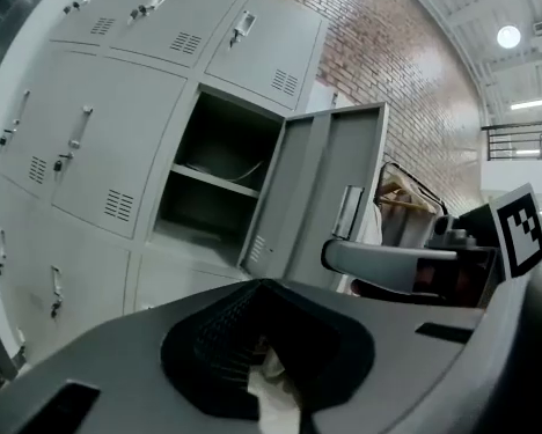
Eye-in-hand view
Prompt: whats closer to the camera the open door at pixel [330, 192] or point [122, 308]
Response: The open door at pixel [330, 192], by the look of it.

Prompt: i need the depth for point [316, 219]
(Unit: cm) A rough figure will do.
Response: Depth: 32 cm.

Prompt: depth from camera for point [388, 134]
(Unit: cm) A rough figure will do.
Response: That's 109 cm.

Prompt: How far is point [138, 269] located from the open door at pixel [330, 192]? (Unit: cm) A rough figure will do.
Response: 48 cm

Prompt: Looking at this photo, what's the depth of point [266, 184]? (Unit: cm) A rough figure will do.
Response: I'd estimate 43 cm.

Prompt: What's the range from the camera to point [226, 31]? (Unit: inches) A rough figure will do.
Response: The camera is 12 in from point [226, 31].

